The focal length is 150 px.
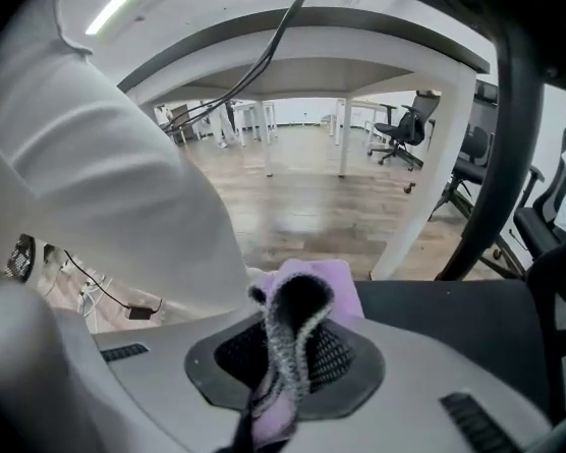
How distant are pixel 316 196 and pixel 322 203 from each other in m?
0.089

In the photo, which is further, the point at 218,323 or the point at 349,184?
the point at 349,184

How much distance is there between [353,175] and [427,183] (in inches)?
48.54

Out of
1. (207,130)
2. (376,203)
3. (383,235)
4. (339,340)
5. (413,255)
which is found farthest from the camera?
(207,130)

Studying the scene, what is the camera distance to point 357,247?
73.9cm

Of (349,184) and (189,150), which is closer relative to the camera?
(349,184)

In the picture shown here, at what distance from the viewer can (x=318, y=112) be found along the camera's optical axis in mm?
4017

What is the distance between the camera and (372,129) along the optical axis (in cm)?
215.4

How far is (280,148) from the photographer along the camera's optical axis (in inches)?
89.75

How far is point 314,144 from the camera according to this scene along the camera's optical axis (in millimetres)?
2340

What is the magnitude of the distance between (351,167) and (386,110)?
140.2 cm

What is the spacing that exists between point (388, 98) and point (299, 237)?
324.5 centimetres

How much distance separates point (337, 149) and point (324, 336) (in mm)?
2474

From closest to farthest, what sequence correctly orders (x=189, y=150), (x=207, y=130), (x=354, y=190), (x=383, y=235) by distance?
(x=383, y=235) < (x=354, y=190) < (x=189, y=150) < (x=207, y=130)

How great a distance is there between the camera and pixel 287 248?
0.786 m

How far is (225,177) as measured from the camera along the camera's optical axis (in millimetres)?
1601

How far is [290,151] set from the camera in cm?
209.9

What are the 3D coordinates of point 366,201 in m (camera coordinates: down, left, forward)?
(-0.192, -0.619, 1.044)

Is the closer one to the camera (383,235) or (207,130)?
(383,235)

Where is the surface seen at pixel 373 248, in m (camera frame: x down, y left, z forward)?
(0.116, -0.466, 0.722)

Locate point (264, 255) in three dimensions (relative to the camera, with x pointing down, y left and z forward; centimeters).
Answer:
(14.4, 9.6, 77.1)

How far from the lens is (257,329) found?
2.95 inches

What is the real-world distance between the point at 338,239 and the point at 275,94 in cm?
117.6
